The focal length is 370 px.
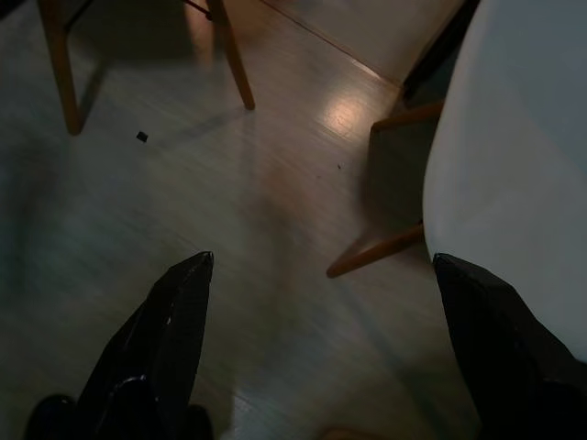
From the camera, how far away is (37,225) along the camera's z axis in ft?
2.424

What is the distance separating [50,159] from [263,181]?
1.414ft

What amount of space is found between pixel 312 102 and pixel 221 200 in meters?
0.303

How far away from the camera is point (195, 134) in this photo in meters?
0.773

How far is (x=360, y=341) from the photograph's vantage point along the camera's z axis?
29.57 inches

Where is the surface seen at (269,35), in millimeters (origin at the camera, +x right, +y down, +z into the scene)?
(-57, -420, 855)

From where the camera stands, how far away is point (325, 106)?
32.84 inches

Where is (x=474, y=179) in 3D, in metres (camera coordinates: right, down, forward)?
(0.206, -0.042, 0.420)

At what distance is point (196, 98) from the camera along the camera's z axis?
0.793m

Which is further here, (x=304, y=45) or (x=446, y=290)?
(x=304, y=45)

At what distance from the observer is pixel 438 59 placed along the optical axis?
2.549 ft

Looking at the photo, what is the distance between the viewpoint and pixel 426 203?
41.5 cm

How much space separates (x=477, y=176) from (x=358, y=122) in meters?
0.458

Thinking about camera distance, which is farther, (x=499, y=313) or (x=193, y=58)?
(x=193, y=58)

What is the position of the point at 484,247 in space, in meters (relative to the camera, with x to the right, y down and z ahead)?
(0.212, 0.034, 0.409)

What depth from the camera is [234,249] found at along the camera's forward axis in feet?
2.403

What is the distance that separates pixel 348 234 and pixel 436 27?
1.977 feet

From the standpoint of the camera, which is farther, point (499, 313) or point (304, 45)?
point (304, 45)

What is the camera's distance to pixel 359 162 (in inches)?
32.39

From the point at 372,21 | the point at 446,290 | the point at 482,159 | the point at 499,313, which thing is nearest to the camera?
the point at 499,313

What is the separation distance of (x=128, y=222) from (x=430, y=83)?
728 mm

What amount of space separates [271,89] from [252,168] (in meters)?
0.192

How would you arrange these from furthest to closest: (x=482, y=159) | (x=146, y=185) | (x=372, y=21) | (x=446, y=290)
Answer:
(x=372, y=21), (x=146, y=185), (x=482, y=159), (x=446, y=290)
